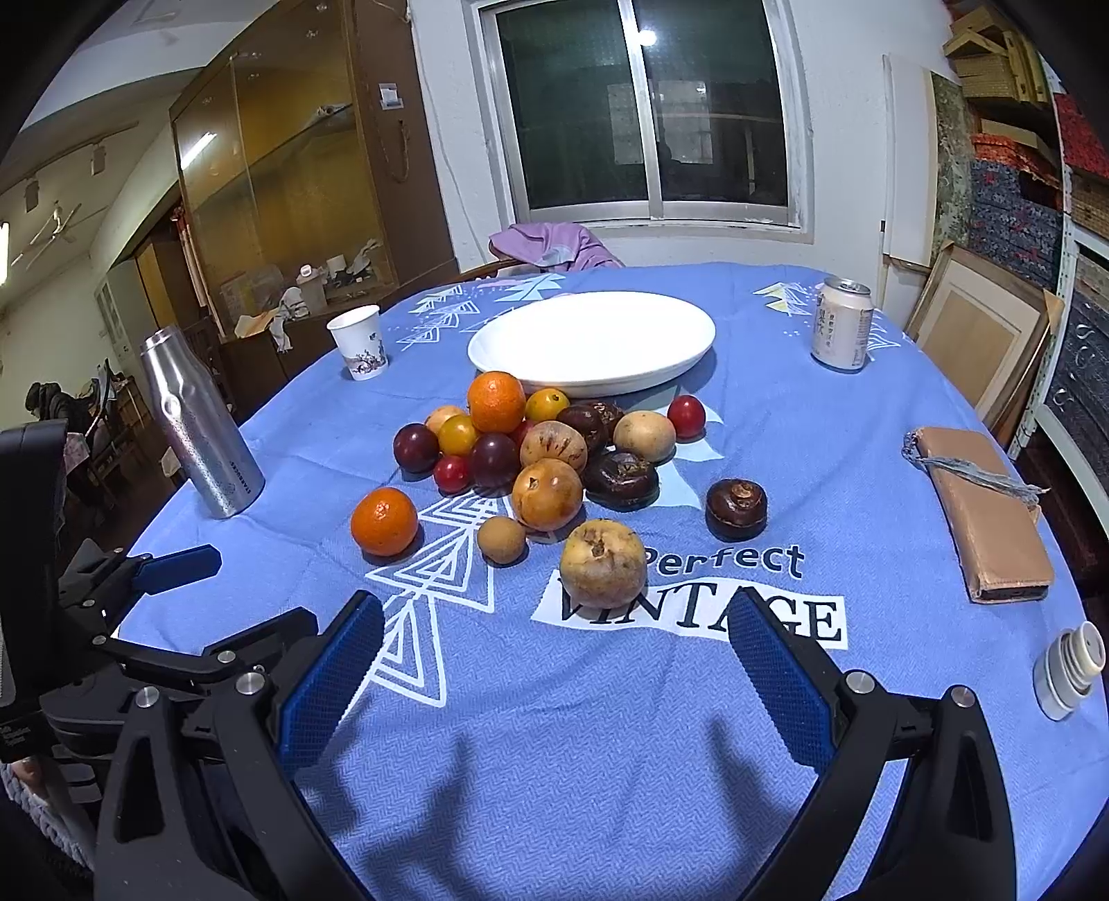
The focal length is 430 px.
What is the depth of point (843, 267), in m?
1.169
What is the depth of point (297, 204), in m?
1.206
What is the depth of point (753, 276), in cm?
62.0
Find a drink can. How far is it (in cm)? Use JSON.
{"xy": [845, 311], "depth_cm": 33.1}
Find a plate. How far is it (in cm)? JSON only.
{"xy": [602, 342], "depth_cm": 46.2}
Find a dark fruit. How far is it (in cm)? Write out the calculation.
Pixel: (414, 445)
Edges: (416, 423), (416, 473)
Size in pixels = 473 − 423 = 50 px
True size ≈ 3.9 cm
Depth = focal length × true size / size in pixels = 430 × 3.9 / 50 = 33.5 cm
